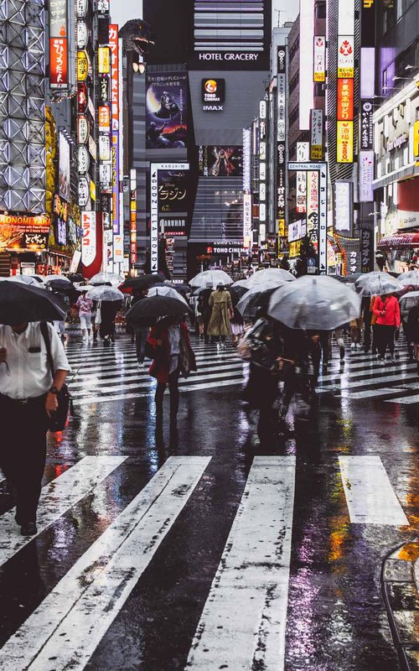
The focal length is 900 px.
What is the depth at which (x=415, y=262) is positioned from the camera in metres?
36.3

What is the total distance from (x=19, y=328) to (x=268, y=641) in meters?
3.25

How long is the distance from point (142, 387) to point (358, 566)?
10.4m

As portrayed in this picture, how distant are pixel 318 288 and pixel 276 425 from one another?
182 centimetres

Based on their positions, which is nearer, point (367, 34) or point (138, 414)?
point (138, 414)

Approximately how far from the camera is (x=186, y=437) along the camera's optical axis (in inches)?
430

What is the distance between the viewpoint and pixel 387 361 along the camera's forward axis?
66.9ft

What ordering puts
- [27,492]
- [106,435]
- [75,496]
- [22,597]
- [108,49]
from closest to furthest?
[22,597] < [27,492] < [75,496] < [106,435] < [108,49]

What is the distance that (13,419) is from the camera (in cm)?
668

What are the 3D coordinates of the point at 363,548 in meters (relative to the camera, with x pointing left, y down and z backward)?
(-1.05, 1.45, -6.15)

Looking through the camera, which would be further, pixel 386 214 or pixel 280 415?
pixel 386 214

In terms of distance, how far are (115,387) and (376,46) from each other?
36.7 metres

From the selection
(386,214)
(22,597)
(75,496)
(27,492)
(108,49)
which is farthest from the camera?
(108,49)

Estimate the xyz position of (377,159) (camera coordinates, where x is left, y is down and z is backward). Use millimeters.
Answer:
(-8808, -9203, -47312)

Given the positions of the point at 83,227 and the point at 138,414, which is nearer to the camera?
the point at 138,414

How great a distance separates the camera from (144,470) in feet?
29.2

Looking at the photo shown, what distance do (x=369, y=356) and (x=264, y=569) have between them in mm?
16946

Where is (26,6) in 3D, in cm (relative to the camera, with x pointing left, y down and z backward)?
(909, -1633, -4481)

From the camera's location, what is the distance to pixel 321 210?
3897 cm

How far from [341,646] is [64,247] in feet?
160

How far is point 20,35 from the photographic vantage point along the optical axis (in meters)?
44.7

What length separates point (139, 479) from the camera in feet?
27.9

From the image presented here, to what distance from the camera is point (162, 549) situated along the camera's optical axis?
20.0 feet
